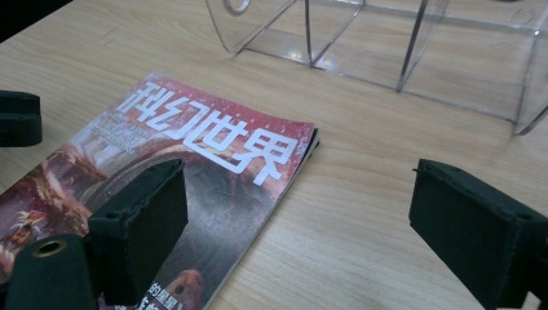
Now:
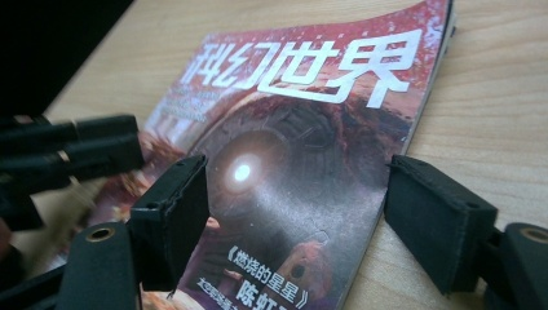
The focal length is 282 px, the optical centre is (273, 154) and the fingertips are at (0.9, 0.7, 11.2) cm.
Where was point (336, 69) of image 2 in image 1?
[242, 146]
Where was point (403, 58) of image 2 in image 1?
[283, 156]
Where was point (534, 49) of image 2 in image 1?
[349, 173]
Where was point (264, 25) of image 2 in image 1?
[201, 83]
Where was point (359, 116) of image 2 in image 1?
[246, 188]
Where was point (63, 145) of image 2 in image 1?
out of view
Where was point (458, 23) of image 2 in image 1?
[321, 140]
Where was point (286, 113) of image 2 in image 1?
[199, 169]
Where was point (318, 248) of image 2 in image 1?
[196, 275]
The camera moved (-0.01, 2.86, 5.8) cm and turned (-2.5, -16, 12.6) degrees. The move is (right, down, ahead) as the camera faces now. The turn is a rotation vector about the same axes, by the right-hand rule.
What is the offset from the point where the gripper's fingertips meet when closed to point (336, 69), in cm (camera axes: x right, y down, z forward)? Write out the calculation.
In image 1: (242, 146)
Lens distortion: small
With the camera's turn undone = (242, 146) rotated by (2.5, 16, -12.6) degrees = (318, 132)
Shift in y = 132 - 69 = 63 px
Pixels from centre = 132 - 154 = -22 px
Depth = (focal length × move down - pixels from centre × move ahead) / shift = (282 × 2.86 - (-22) × 5.8) / 63 = (806.52 - (-127.6)) / 63 = 934.12 / 63 = 14.8 cm
Right of the camera = (x - centre x) × depth / focal length = (336 - 273) × 14.8 / 282 = 3.3 cm
Down from the camera = (y - centre y) × depth / focal length = (69 - 154) × 14.8 / 282 = -4.5 cm
From the fingertips = (right, down, depth) - fingertips = (3.3, -4.5, 14.8) - (0.9, 0.7, 11.2) = (2.4, -5.2, 3.6) cm
Would the fingertips close on that exact spot? no
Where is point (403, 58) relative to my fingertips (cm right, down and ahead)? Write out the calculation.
In image 1: (283, 156)
Lens distortion: small
With the camera's turn undone = (283, 156) rotated by (2.5, 16, -12.6) degrees = (363, 132)
Shift in y = 132 - 58 = 74 px
Pixels from centre = 132 - 154 = -22 px
Depth = (focal length × move down - pixels from centre × move ahead) / shift = (282 × 2.86 - (-22) × 5.8) / 74 = (806.52 - (-127.6)) / 74 = 934.12 / 74 = 12.6 cm
Right of the camera = (x - centre x) × depth / focal length = (403 - 273) × 12.6 / 282 = 5.8 cm
Down from the camera = (y - centre y) × depth / focal length = (58 - 154) × 12.6 / 282 = -4.3 cm
From the fingertips = (right, down, depth) - fingertips = (5.8, -4.3, 12.6) - (0.9, 0.7, 11.2) = (4.9, -5.0, 1.4) cm
Would the fingertips close on that exact spot? no
